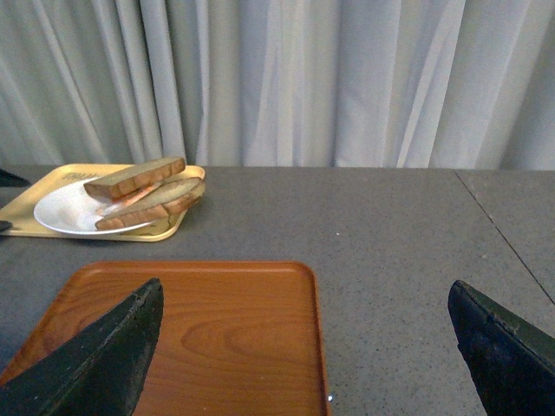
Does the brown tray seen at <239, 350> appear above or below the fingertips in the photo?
Below
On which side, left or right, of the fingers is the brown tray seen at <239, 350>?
Left
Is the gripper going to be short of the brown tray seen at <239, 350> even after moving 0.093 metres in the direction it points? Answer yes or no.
Yes
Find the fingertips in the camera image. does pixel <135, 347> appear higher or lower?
Lower
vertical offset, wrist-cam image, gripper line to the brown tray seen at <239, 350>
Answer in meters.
Down: 0.227 metres
